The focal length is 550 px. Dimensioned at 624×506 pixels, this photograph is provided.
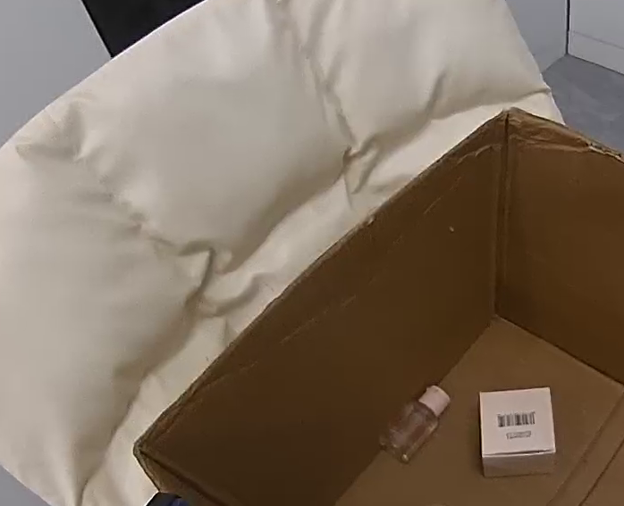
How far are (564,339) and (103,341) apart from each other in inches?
13.35

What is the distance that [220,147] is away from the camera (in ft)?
1.177

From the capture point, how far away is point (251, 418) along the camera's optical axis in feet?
0.880

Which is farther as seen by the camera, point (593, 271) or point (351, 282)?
point (593, 271)

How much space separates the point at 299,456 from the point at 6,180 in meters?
0.247

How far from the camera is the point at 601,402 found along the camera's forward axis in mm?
377

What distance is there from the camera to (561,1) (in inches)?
48.55

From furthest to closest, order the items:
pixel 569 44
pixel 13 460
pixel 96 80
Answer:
1. pixel 569 44
2. pixel 96 80
3. pixel 13 460

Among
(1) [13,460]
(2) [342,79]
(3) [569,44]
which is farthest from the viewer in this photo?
(3) [569,44]

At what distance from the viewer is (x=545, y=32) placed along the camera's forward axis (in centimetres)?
126.8

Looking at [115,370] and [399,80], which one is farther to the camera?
[399,80]

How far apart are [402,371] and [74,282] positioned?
226 millimetres

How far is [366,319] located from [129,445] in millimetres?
168

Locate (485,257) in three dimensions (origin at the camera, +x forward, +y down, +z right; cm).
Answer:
(38.8, 0.2, 12.5)

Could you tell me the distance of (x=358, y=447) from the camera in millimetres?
375

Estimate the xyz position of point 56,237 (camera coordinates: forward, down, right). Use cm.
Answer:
(30.6, -1.5, -15.3)

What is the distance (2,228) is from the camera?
0.290 meters

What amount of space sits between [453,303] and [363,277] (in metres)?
0.123

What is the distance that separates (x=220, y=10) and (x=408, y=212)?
0.199 metres

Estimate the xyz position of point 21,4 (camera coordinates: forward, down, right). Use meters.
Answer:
(0.531, -0.300, -0.345)

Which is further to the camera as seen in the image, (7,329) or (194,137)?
(194,137)

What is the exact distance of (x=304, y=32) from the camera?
0.373 metres

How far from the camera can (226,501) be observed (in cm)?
27.6
